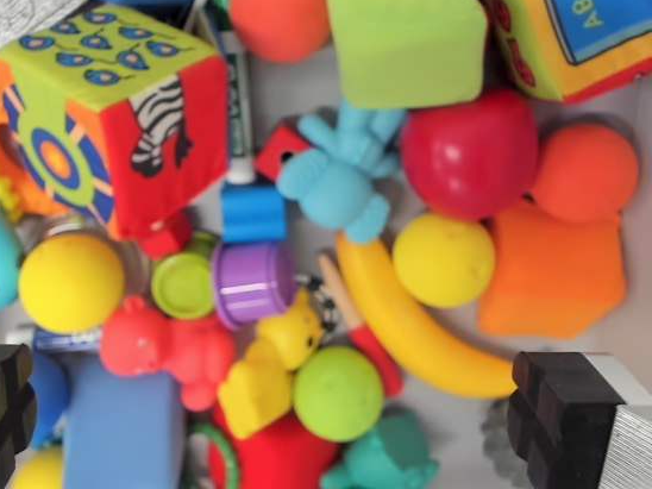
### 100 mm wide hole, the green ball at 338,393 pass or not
Yep.

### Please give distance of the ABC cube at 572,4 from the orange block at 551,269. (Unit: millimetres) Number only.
159

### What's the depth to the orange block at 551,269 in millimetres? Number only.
375

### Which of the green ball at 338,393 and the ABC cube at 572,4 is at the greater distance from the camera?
green ball

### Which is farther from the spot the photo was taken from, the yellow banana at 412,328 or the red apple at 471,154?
yellow banana

